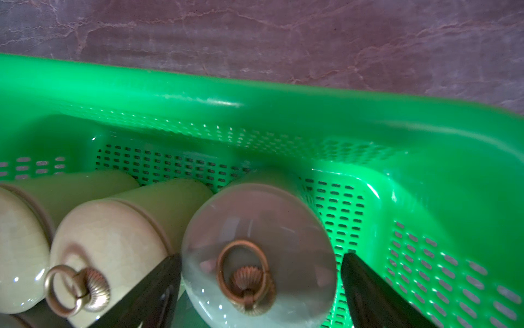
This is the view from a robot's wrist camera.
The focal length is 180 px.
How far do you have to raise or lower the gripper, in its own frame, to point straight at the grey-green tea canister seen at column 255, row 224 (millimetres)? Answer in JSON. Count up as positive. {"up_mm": 29}
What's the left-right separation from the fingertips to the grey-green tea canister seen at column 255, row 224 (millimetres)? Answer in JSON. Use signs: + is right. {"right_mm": -2}
